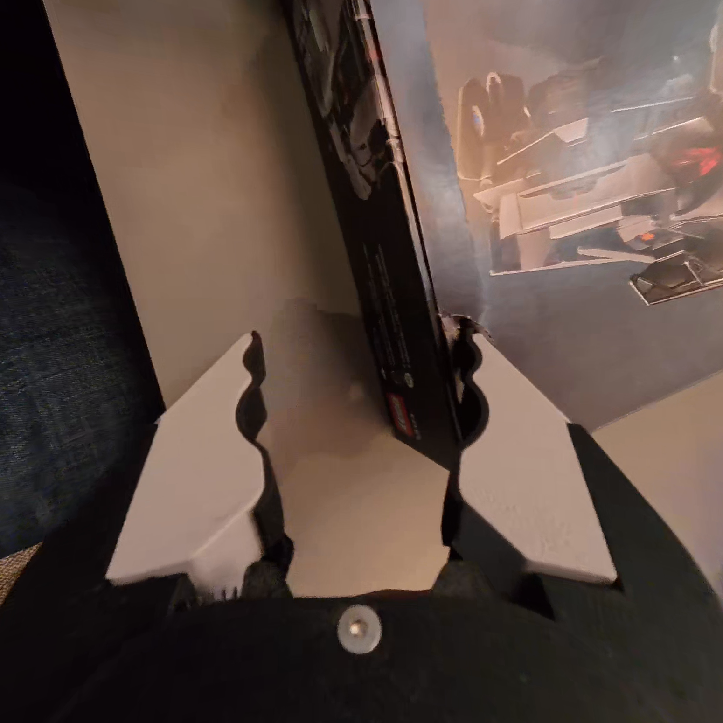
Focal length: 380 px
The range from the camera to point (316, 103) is 0.169m.
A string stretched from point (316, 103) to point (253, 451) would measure 0.160m.
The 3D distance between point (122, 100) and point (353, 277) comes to 0.118m.
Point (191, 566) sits 0.060m from the camera.
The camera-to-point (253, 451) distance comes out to 0.080m.
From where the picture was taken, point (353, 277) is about 0.190m away.
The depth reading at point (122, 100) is 0.156m.
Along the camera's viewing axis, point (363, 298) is 0.183m out.
